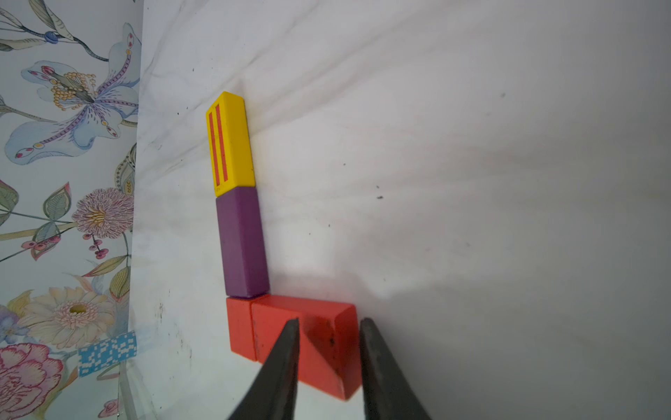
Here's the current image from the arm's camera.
Query: Straight-line distance, gripper fingertips to the red block located at column 323, row 338? No need to be exact. Reply in plain English.
Result: Looks like 4 mm.
